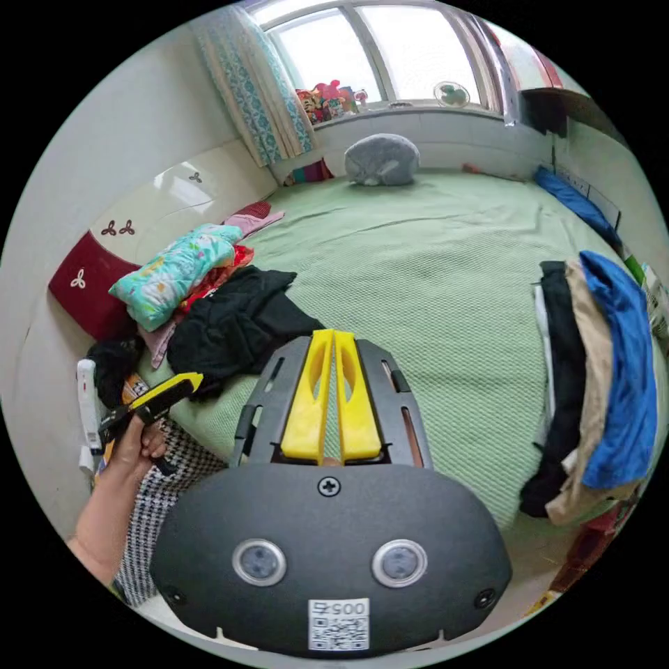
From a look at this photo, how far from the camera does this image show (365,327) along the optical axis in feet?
1.02

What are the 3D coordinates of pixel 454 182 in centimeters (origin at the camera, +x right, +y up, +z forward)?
(54.7, 71.8, 62.9)

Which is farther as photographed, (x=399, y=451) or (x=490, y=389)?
(x=490, y=389)

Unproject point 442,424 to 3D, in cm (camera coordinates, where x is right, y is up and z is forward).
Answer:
(12.7, -10.4, 20.0)

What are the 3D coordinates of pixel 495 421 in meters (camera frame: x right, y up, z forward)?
(0.192, -0.101, 0.176)

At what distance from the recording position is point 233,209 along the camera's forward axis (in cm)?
88.1

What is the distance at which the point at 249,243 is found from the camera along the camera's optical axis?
27.89 inches

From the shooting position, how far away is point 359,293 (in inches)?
13.97

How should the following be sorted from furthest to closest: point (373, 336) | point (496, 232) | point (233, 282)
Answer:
point (233, 282)
point (496, 232)
point (373, 336)

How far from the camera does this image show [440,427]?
0.652 feet

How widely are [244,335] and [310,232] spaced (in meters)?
0.42

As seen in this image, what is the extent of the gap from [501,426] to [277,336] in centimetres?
36.2

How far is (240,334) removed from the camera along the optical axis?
0.35m

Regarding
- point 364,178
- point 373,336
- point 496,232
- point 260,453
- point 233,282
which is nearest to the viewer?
point 260,453

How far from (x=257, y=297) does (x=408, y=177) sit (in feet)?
2.86

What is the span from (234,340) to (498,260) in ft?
1.83

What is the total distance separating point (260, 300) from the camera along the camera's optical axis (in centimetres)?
37.7

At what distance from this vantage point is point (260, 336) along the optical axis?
339 millimetres

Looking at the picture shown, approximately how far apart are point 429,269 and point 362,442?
367mm

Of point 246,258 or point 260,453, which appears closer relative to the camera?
point 260,453

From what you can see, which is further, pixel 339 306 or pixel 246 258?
pixel 246 258

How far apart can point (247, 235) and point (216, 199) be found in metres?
0.37

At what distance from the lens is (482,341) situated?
0.767 ft
